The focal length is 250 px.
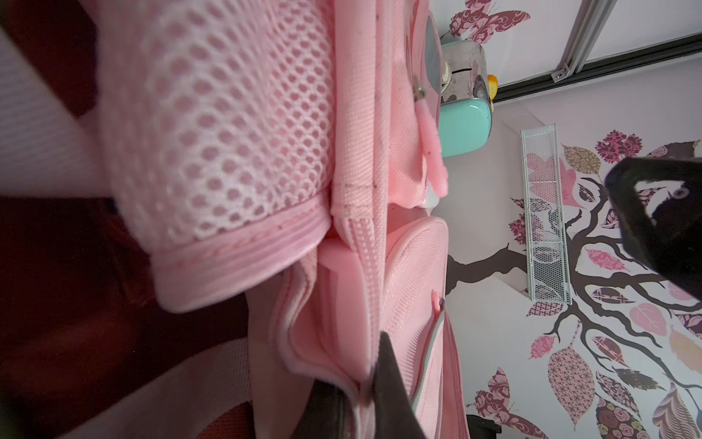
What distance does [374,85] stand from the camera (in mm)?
62

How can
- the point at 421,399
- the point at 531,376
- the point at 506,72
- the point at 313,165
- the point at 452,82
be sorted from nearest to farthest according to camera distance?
1. the point at 313,165
2. the point at 421,399
3. the point at 452,82
4. the point at 531,376
5. the point at 506,72

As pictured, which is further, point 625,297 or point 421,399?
point 625,297

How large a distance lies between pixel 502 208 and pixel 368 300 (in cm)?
76.3

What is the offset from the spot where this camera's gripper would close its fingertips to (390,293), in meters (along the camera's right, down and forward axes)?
(0.021, -0.009, 0.040)

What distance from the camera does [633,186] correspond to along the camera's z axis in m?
0.126

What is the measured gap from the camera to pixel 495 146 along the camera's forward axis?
0.734 metres

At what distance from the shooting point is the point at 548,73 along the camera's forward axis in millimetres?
673

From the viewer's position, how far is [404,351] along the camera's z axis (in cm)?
14.8

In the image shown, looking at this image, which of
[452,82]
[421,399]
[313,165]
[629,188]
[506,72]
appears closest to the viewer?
[313,165]

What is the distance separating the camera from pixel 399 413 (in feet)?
0.195

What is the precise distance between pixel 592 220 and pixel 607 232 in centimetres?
3.8

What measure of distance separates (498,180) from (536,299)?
31.3 cm

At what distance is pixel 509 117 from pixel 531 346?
0.595 metres

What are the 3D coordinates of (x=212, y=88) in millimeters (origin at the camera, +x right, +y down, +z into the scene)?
(-23, -20, 41)

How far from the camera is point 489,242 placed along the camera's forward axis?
69.9 cm

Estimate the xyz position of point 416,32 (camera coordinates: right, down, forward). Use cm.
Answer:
(4.4, -11.6, 16.8)

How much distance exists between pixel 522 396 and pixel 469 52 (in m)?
0.780

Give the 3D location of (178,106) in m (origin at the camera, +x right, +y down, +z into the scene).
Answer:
(-0.028, -0.016, 0.039)

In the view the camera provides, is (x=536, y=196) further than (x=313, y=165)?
Yes

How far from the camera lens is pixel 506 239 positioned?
26.79 inches

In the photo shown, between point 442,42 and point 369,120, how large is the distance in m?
0.689

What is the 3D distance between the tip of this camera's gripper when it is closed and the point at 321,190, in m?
0.067

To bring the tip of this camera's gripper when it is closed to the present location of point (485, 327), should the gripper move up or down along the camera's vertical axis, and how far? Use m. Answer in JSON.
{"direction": "down", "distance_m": 0.244}

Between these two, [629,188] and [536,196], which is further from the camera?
[536,196]

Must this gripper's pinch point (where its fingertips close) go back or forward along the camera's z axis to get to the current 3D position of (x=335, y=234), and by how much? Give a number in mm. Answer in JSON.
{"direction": "back", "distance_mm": 34}

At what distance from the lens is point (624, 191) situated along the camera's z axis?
127 mm
